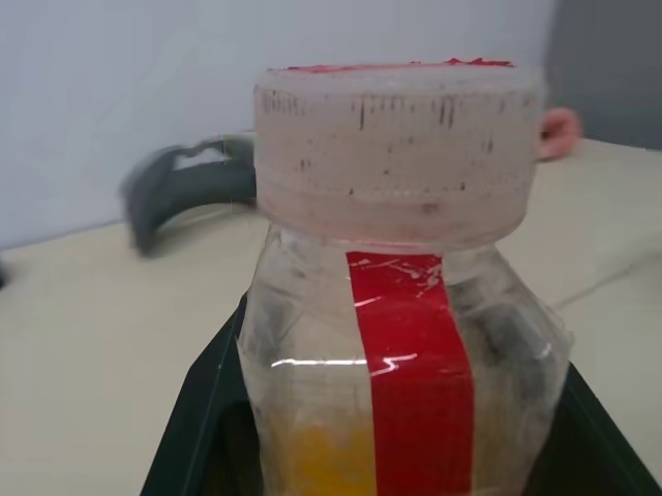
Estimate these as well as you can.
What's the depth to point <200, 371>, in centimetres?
6.6

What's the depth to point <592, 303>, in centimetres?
27.3

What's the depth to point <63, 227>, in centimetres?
42.1

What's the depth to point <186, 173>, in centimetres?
40.3

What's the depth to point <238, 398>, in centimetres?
6.1

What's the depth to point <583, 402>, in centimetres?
6.4

